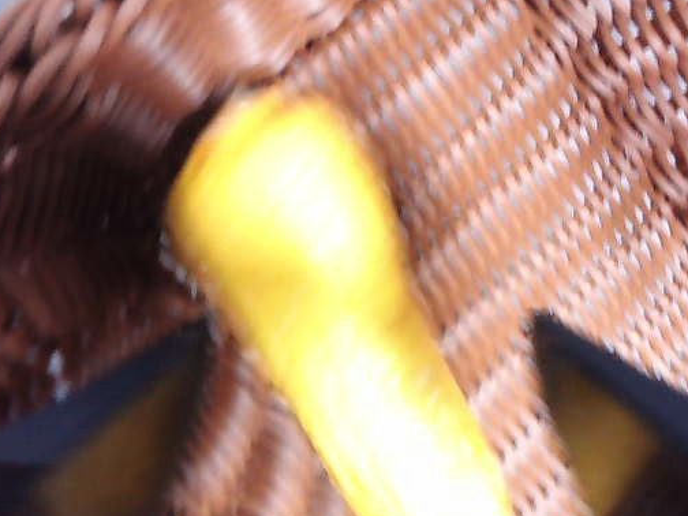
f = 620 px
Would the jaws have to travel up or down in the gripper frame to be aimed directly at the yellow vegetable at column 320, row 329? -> down
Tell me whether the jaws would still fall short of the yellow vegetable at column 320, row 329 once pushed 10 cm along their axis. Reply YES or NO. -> NO
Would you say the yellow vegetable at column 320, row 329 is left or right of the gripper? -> left
